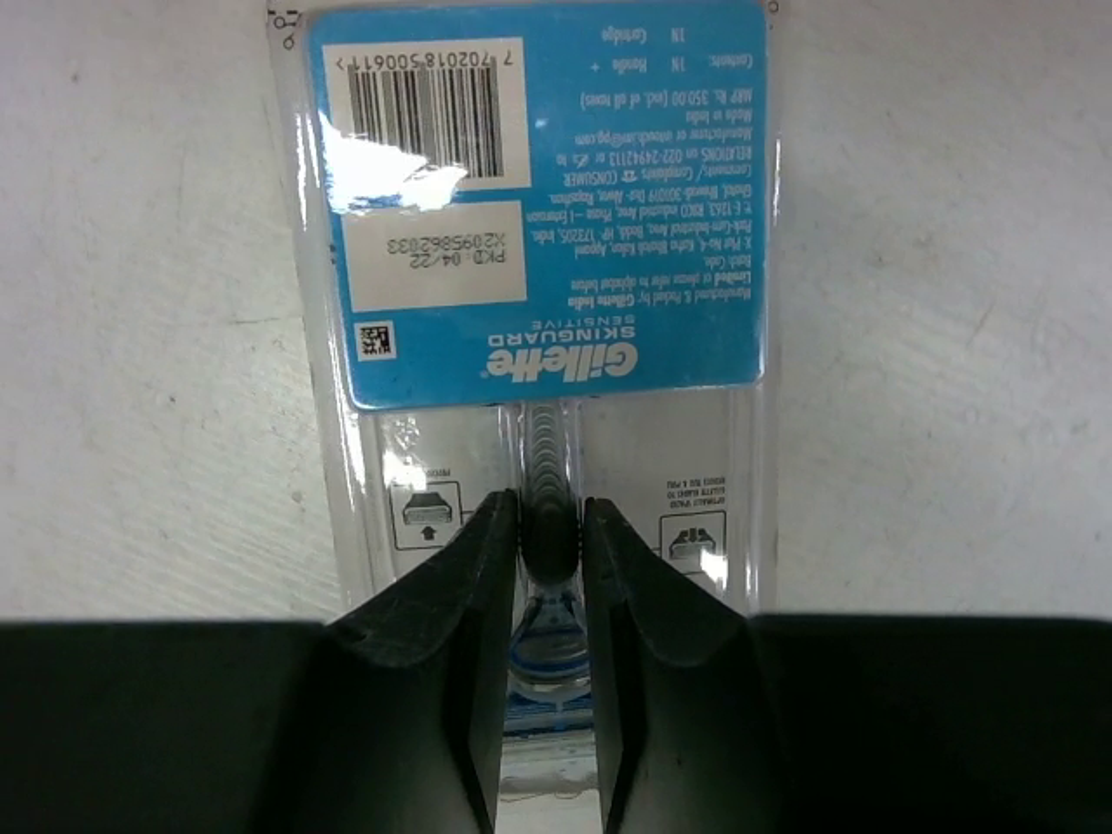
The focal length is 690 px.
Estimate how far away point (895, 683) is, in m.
0.031
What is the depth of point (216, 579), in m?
0.173
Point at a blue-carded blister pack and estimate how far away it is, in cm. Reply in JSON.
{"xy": [530, 190], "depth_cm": 11.9}
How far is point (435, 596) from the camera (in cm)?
8.8
